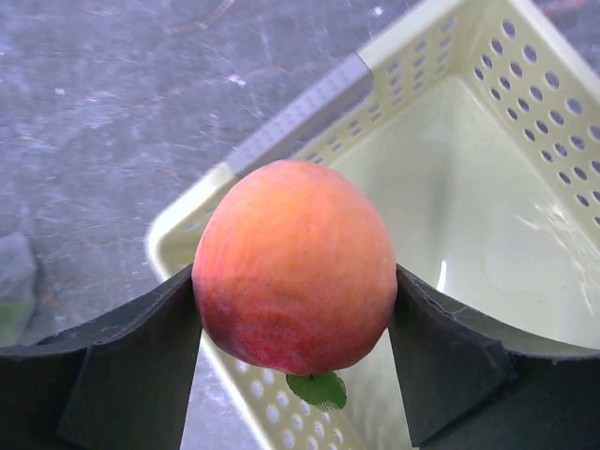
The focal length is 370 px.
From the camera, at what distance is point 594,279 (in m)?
0.211

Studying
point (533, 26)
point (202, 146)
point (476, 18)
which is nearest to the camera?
point (533, 26)

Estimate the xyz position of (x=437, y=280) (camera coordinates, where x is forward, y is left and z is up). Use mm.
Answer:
(233, -88, -35)

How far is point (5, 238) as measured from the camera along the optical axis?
32.8 cm

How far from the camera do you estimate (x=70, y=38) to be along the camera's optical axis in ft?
1.012

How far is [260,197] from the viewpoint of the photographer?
0.111 metres

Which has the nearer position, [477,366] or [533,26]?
[477,366]

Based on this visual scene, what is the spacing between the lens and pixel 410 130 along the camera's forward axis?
238 millimetres

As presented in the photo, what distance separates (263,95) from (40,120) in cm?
20.8

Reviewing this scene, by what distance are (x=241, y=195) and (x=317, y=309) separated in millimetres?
42

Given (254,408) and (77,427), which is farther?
(254,408)

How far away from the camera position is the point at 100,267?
0.301 m

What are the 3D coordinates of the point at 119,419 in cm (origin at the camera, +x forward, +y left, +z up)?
(7.4, 3.7, -4.0)

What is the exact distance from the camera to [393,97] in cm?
20.5

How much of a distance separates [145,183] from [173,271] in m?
0.125

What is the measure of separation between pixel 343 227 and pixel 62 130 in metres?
0.307

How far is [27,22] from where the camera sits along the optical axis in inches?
12.60

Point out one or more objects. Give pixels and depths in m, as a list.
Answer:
- orange-pink peach (296, 244): 0.104 m
- pale green plastic basket (487, 141): 0.226 m
